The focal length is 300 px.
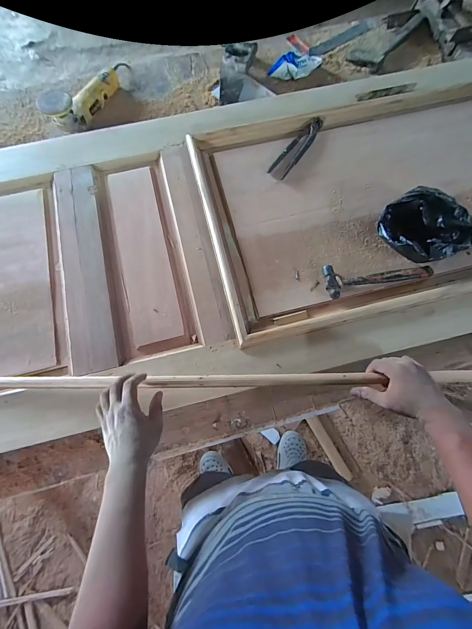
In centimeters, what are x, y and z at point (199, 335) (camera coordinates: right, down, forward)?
(-8.1, 4.6, 65.1)

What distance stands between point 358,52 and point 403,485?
5.772ft

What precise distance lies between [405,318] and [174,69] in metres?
1.100

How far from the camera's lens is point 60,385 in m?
0.596

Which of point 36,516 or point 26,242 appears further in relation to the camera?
point 36,516

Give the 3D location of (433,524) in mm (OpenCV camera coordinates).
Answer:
(867, 923, 1299)

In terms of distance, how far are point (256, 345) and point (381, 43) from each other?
3.949 feet

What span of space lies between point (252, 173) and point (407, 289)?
483mm

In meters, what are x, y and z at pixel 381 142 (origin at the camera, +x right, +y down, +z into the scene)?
(0.415, -0.494, 0.846)

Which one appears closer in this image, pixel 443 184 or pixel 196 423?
pixel 196 423

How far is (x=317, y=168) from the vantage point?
0.785 meters

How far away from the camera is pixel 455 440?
0.451 meters

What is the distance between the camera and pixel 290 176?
0.769m

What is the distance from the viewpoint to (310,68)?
998 millimetres

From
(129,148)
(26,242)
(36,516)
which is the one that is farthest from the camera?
(36,516)

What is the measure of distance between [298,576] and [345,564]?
0.045 meters

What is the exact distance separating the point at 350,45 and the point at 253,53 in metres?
0.374

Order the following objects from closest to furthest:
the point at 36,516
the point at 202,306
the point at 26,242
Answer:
the point at 202,306
the point at 26,242
the point at 36,516

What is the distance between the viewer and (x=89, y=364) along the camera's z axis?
62.5 centimetres

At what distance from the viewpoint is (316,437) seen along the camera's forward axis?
1.399 m

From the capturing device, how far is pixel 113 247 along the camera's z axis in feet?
2.373

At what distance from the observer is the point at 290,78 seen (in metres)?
1.001
